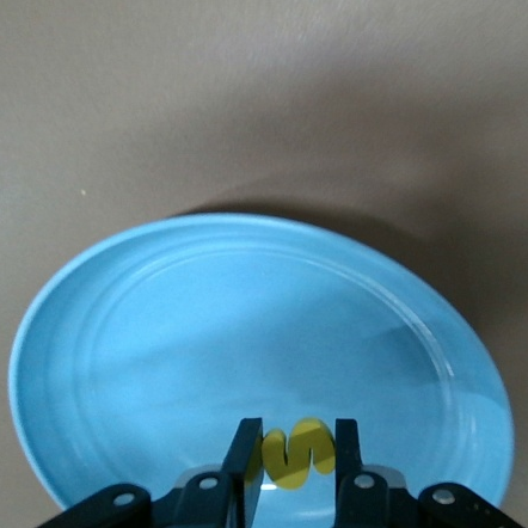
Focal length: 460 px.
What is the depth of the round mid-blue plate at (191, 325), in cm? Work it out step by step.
Actual span ≈ 17.4 cm
Edge pixels: (11, 361), (490, 357)
Span in pixels = √((490 − 11)² + (361 − 357)²) = 479 px
Depth = focal length × actual span ÷ span in pixels = 460 × 17.4 ÷ 479 = 16.7 cm
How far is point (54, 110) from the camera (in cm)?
15.9
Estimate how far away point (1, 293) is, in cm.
19.2
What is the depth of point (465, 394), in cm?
17.3
